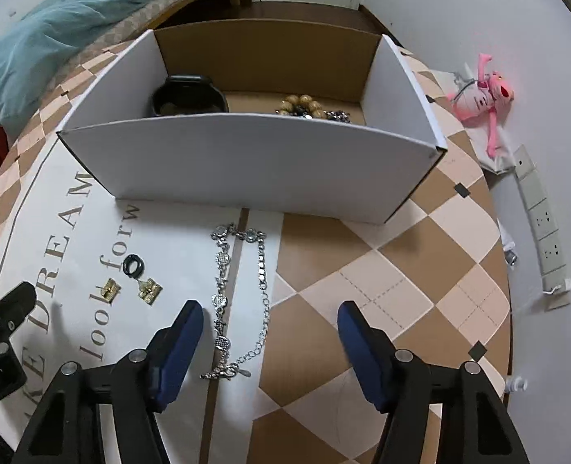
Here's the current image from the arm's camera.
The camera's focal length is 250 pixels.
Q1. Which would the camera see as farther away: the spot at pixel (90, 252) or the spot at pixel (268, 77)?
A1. spot at pixel (268, 77)

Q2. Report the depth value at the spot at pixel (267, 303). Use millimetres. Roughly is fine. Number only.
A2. 124

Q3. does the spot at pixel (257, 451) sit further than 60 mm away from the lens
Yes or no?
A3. yes

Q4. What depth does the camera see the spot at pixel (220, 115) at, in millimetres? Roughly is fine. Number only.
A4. 79

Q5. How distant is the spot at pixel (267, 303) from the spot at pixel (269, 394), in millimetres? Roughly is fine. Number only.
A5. 48

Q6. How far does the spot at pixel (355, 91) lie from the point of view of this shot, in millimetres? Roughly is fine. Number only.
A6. 179

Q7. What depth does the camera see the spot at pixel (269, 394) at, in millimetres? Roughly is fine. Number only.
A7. 105

